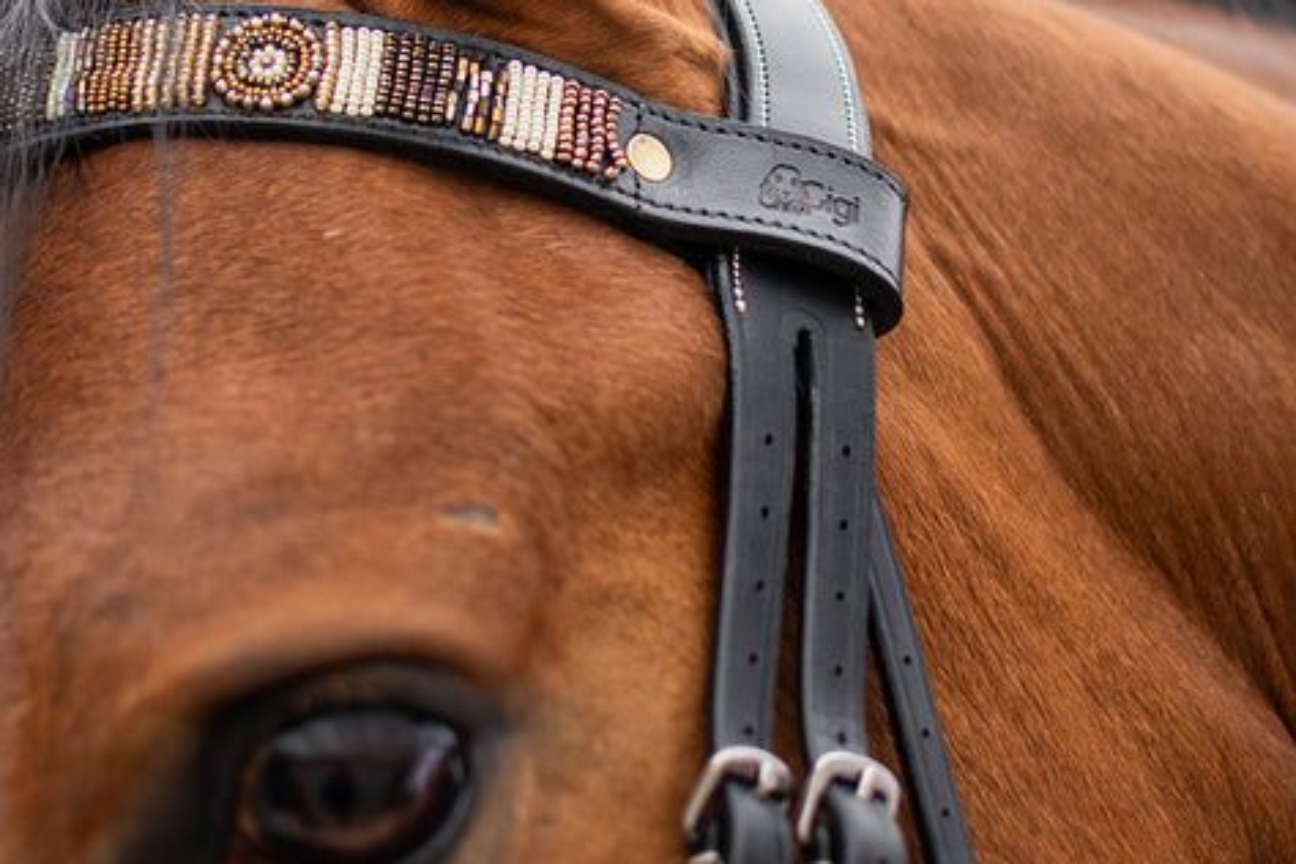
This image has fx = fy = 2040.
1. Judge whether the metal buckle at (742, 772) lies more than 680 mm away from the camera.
Nope.
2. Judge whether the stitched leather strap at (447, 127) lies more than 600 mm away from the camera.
Nope.
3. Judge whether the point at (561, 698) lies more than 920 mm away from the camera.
Nope.
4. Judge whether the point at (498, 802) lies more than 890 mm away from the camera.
Nope.
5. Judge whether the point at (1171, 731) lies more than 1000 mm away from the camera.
Nope.
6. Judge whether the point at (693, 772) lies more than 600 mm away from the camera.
Nope.
